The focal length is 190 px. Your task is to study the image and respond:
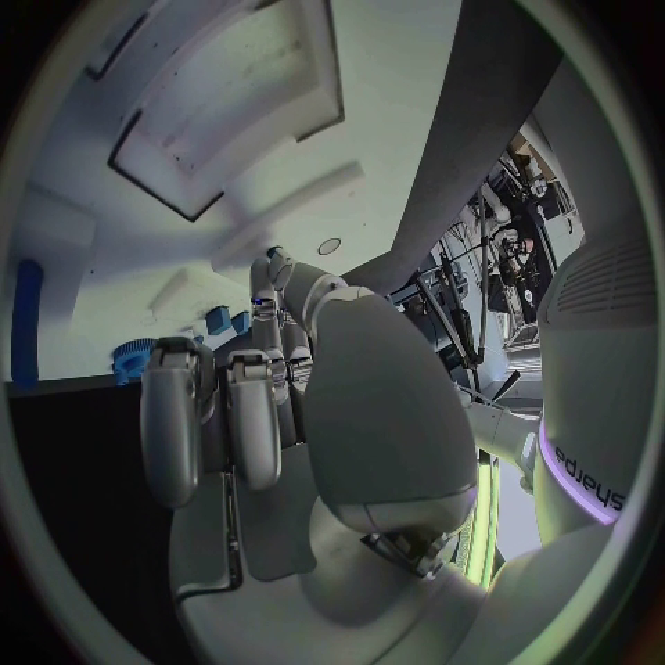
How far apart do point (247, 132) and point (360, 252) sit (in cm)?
18.5

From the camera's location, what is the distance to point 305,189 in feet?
0.318

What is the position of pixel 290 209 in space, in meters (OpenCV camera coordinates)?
(-0.023, -0.058, 0.102)

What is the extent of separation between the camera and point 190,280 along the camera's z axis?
0.370ft

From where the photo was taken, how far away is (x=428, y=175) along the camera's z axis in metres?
0.129

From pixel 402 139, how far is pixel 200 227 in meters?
0.126

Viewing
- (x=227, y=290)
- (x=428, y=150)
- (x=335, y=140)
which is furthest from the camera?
(x=227, y=290)

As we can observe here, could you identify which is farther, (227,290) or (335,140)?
(227,290)

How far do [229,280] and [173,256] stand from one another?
51 millimetres

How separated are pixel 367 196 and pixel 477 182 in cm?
16.6

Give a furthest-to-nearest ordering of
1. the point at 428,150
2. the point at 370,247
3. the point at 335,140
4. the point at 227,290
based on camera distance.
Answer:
the point at 370,247, the point at 227,290, the point at 428,150, the point at 335,140

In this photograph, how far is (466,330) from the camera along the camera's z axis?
589mm

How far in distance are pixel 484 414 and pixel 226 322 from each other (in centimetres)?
55.0

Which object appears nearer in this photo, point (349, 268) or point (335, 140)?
point (335, 140)

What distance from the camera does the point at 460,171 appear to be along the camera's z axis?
5.24 inches

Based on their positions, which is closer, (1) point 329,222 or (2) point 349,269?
(1) point 329,222

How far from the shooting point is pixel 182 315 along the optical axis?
137mm

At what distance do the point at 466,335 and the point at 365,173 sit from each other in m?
0.703

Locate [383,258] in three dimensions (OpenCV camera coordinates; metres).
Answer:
(0.086, -0.091, 0.278)

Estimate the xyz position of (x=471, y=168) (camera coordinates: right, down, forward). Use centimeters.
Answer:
(14.9, -13.5, 13.1)

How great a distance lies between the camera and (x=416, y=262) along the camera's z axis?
0.395 metres

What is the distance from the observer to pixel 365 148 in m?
0.086

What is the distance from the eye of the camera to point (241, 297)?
17.1 cm
